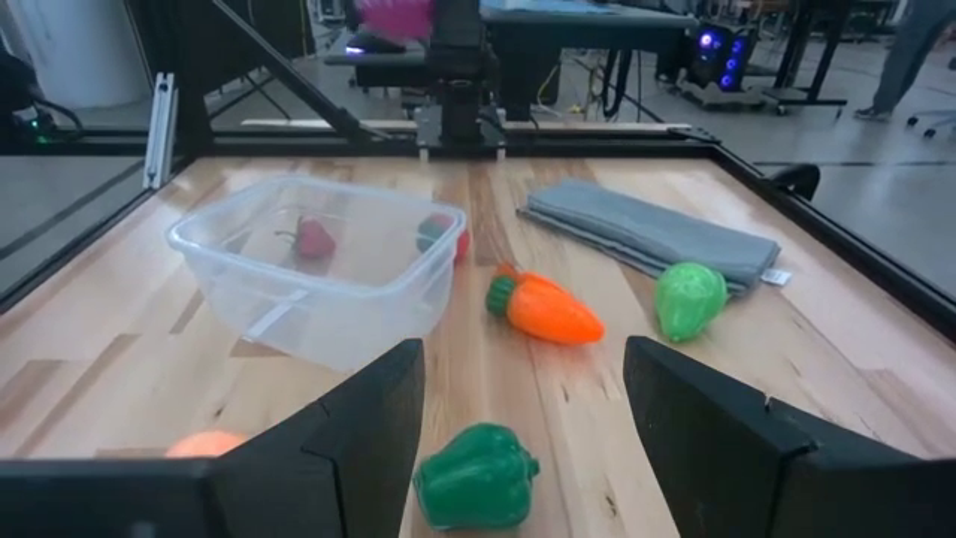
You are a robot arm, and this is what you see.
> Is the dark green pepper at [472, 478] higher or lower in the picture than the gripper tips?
lower
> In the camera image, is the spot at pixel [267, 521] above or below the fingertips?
below
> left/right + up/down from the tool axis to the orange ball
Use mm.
left: 134 mm / down: 96 mm
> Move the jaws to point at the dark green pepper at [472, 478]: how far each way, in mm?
left: 14 mm / down: 107 mm
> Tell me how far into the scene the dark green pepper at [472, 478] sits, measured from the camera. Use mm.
around 217 mm
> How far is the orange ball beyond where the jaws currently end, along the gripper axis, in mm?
around 84 mm
